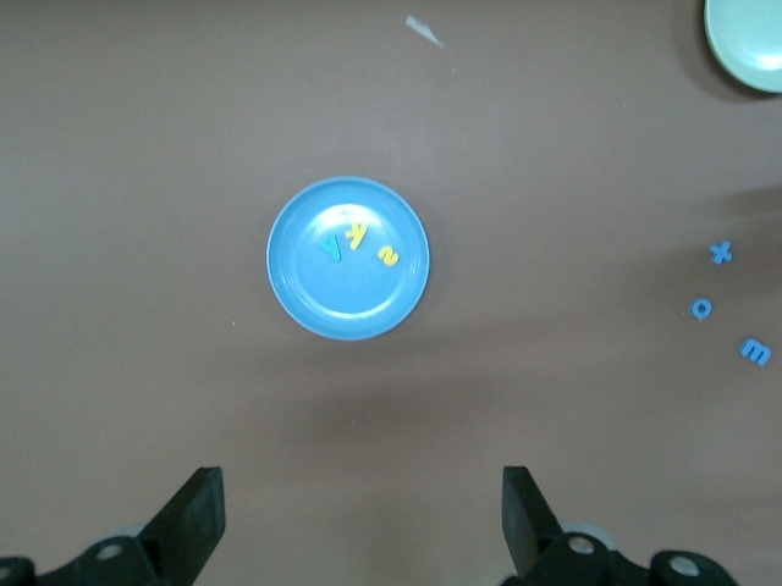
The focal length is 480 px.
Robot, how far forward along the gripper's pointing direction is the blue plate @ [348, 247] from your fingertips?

approximately 43.5 centimetres

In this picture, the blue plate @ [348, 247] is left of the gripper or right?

left

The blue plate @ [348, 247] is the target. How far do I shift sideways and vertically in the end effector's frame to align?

left 4.8 centimetres, then up 8.8 centimetres

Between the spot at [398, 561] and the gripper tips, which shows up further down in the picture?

the spot at [398, 561]

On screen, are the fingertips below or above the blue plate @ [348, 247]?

below

